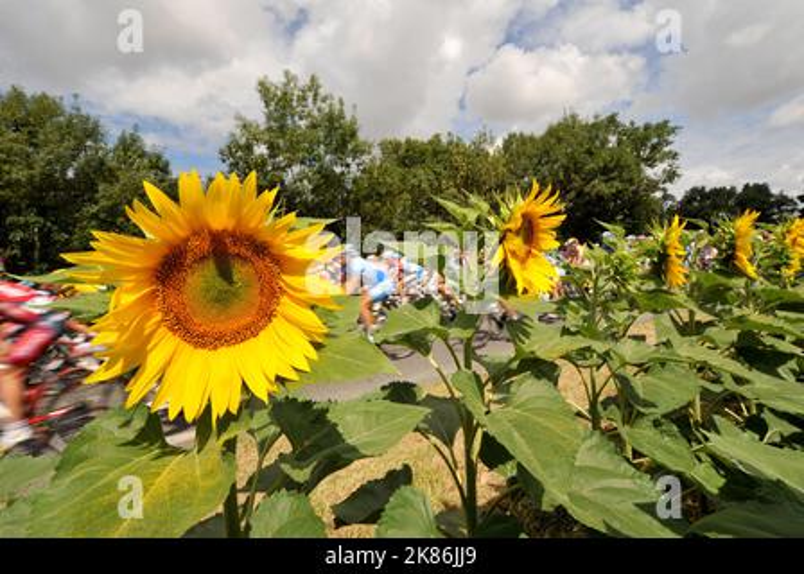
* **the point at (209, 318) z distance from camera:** 54.1 centimeters
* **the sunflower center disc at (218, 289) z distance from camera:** 53.1 centimeters
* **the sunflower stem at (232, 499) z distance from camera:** 57.2 centimeters
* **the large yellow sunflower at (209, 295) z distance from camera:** 53.2 centimeters
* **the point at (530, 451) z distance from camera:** 53.1 centimeters
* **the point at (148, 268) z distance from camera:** 51.7 centimeters
